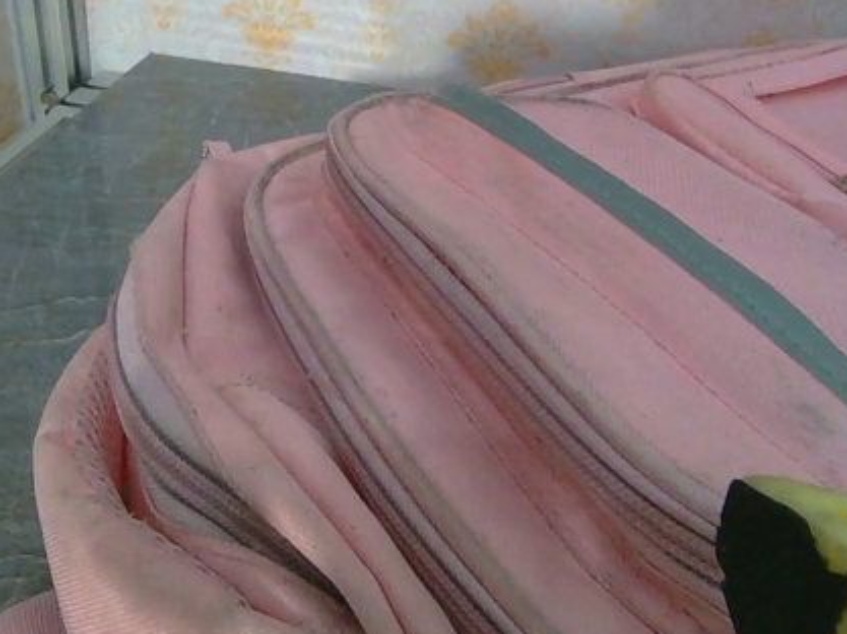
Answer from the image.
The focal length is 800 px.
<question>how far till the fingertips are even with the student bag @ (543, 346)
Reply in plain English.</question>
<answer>Roughly 6.7 centimeters.</answer>
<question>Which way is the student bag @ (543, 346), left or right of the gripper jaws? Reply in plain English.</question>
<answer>Right, that's it.</answer>
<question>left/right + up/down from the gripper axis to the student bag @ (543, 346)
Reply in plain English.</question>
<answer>You'd move 4.6 centimeters right and 2.1 centimeters down.</answer>
